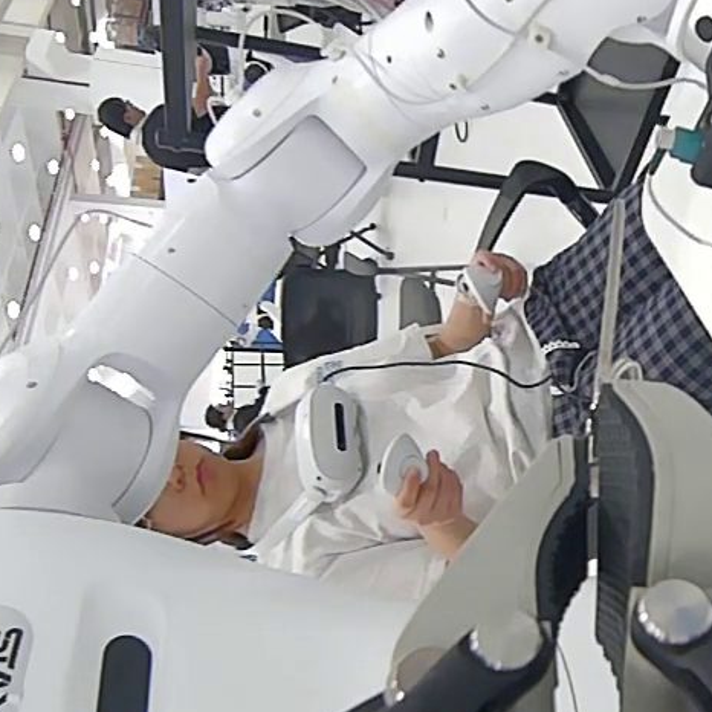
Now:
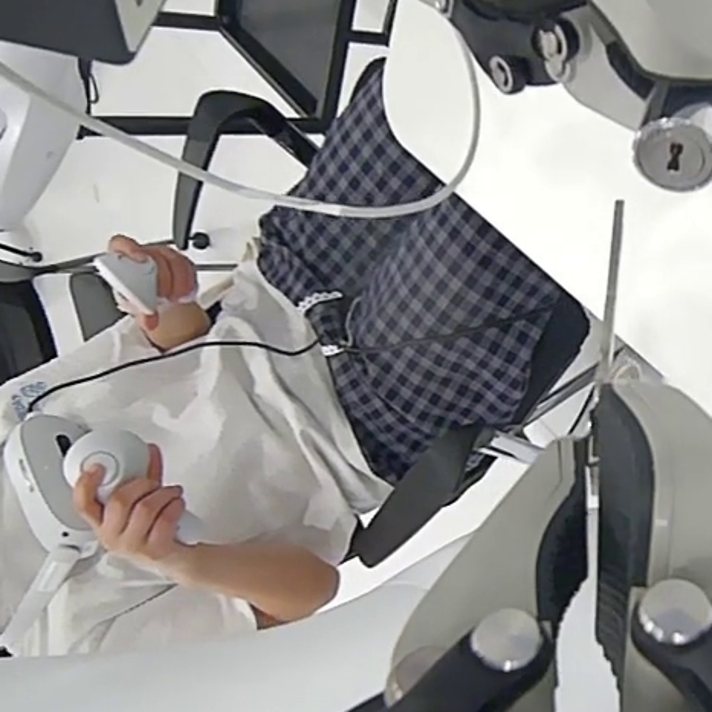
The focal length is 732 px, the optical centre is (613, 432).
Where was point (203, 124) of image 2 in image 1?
[514, 184]
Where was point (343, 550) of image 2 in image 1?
hidden
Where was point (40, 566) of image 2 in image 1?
[296, 498]
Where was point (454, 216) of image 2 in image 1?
[680, 299]
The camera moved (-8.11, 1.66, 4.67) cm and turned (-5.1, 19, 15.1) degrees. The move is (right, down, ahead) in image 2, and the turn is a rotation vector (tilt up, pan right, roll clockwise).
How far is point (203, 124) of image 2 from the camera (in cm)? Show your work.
Match in image 1: (514, 184)
Lens distortion: too large to triangulate
Estimated depth ≈ 87.5 cm
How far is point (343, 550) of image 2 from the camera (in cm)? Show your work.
Match in image 1: hidden, so can't triangulate
Estimated depth ≈ 88.8 cm
